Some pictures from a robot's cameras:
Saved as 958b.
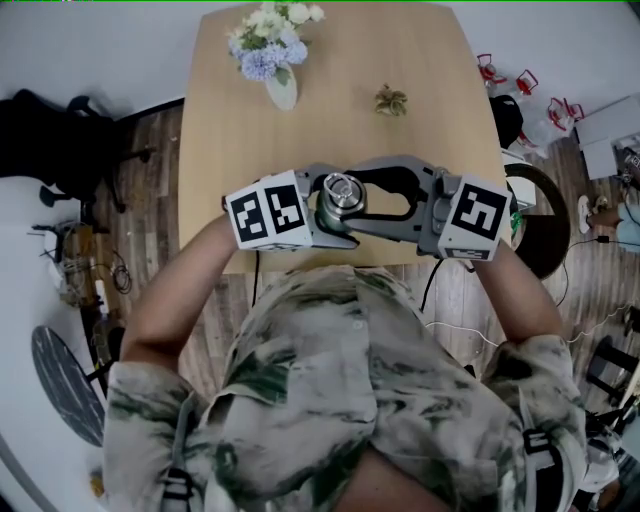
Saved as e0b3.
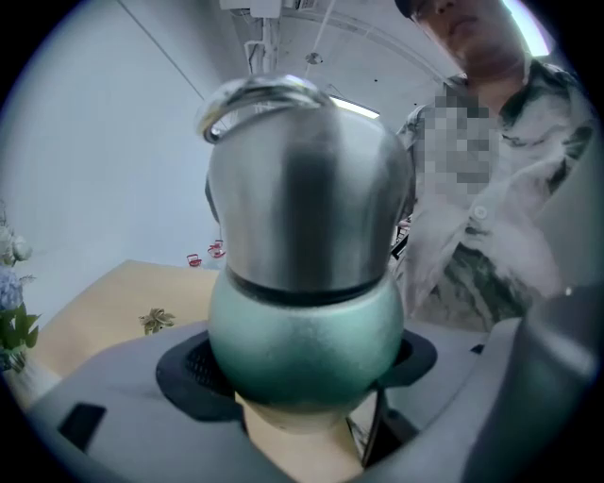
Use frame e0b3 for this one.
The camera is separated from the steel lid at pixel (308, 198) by 55 mm.
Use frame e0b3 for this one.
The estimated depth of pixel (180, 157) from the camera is 986 mm.
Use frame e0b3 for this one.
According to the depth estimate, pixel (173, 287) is 458 mm from the camera.
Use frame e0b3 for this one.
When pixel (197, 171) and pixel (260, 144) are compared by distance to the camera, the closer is pixel (260, 144).
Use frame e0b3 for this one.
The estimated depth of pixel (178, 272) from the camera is 562 mm.
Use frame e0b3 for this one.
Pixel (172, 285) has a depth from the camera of 466 mm.
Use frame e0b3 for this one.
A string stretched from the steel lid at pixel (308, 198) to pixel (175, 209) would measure 1603 mm.
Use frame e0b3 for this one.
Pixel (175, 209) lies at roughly 1064 mm from the camera.
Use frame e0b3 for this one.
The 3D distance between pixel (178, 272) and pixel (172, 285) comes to 116 mm.
